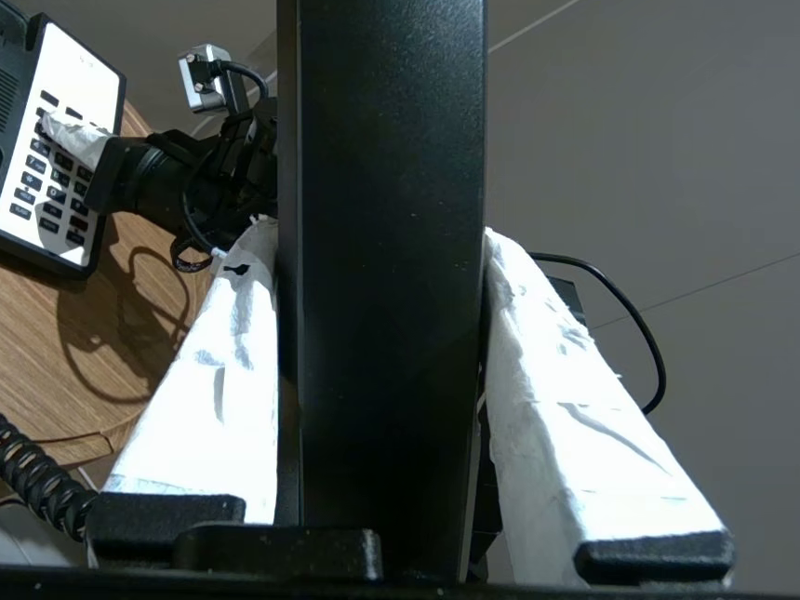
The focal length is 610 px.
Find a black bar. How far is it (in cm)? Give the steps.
Position in the image: (381, 40)
Edges: (279, 255), (481, 254)
Size in the image = √((481 - 279)² + (255 - 254)²) = 202 px
Actual size ≈ 3.9 cm
Distance = focal length · actual size / size in the image = 610 · 3.9 / 202 = 11.8 cm
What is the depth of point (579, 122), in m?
1.00
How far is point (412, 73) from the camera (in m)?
0.11
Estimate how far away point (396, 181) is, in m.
0.12
